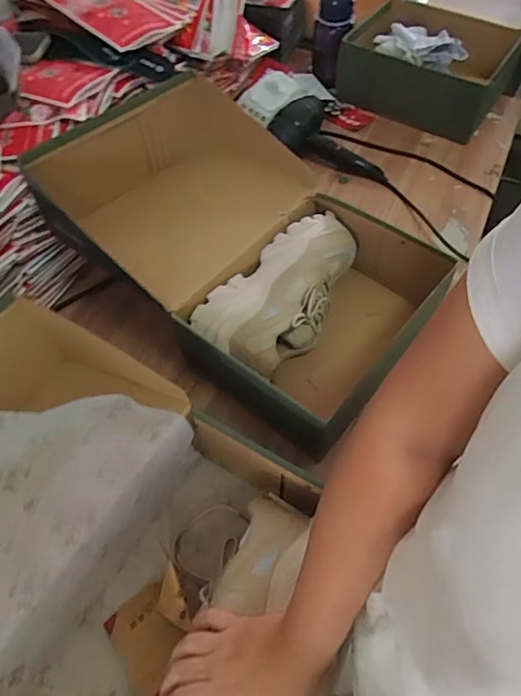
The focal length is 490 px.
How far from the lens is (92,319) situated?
80.6 cm

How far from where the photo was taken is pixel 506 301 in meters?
0.235

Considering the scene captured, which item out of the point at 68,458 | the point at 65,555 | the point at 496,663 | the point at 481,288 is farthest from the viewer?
the point at 68,458

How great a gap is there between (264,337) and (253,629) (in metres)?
0.339

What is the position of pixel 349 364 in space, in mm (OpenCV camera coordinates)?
(135, 24, 730)

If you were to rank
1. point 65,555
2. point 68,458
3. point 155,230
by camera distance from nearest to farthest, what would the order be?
point 65,555, point 68,458, point 155,230

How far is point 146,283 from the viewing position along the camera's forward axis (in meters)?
0.837

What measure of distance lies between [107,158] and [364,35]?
666mm

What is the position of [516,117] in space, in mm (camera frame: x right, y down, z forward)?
(593, -533, 1091)

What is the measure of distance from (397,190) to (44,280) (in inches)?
25.83

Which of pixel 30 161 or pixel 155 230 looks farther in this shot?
pixel 155 230

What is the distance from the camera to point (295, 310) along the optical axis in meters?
0.678

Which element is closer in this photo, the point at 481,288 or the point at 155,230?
the point at 481,288

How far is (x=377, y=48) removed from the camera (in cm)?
102.5

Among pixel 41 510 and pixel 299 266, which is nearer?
pixel 41 510

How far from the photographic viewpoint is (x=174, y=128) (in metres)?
0.764

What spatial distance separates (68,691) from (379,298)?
0.638m

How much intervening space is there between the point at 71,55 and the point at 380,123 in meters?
0.622

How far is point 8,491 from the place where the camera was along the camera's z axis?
0.565m

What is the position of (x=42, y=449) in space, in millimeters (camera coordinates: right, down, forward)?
(-249, 115, 584)

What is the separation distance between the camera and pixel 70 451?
560mm

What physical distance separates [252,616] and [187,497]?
200 mm

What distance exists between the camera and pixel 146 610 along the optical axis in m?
0.559
